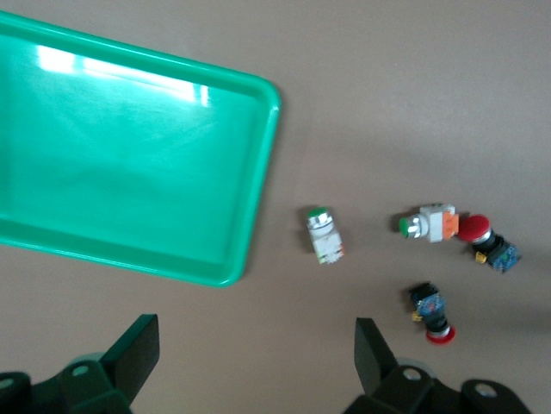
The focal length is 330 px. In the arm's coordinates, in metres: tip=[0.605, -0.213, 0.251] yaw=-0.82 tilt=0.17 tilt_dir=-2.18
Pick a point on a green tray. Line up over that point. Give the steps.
Green tray: pixel (130, 163)
Spot straight below the gripper: (262, 207)
Gap right in the picture ≈ -0.153 m
Gap up in the picture ≈ 0.058 m
Picture right, in the arm's axes = (cos(yaw), sin(yaw)) = (cos(-0.82), sin(-0.82)) = (0.682, -0.731)
Picture up, in the arm's axes = (-sin(yaw), cos(yaw)) = (0.731, 0.682)
Move = gap right × picture right + gap up × picture up = -0.153 × (0.682, -0.731) + 0.058 × (0.731, 0.682) = (-0.062, 0.151) m
New position = tip + move = (0.605, -0.213) + (-0.062, 0.151) = (0.543, -0.062) m
Length of the move = √((-0.062)² + 0.151²) = 0.163 m
Already lined up (within 0.02 m)? 0.163 ≥ 0.02, so no
